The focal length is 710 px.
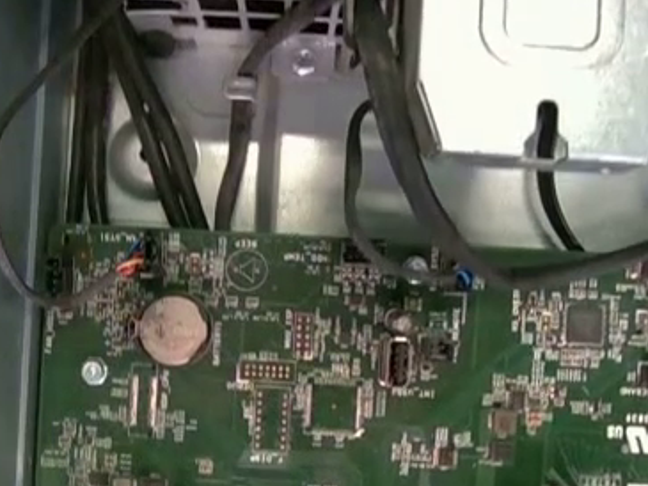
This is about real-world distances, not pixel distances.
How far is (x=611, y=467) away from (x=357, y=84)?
14.2 cm

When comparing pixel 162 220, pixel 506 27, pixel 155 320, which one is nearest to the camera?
pixel 506 27

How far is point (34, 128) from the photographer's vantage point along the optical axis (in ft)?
0.653

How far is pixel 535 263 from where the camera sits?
21.4cm

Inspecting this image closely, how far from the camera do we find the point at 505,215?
0.754 ft

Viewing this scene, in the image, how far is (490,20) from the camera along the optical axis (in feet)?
0.443

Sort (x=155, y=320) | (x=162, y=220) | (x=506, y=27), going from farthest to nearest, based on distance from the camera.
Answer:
(x=162, y=220) → (x=155, y=320) → (x=506, y=27)

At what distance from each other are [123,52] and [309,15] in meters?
0.061

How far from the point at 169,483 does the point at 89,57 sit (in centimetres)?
13.5

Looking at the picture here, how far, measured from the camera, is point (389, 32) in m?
0.150

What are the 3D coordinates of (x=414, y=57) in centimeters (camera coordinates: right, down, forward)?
(1.7, -3.5, 13.7)

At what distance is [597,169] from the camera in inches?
5.56

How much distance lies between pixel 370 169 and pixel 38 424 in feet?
0.424

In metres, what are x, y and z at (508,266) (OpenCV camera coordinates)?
(0.055, 0.007, 0.213)

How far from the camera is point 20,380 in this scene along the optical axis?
19.5 centimetres

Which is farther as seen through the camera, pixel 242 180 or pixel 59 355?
pixel 242 180

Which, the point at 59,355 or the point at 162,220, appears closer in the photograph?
the point at 59,355

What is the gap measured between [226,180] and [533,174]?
0.098m

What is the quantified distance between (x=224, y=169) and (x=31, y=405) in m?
0.093

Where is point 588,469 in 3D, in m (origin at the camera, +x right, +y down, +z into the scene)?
(0.080, 0.068, 0.211)

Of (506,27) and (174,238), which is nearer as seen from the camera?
(506,27)

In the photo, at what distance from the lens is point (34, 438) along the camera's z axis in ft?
0.664

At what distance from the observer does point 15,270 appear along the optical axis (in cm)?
17.4
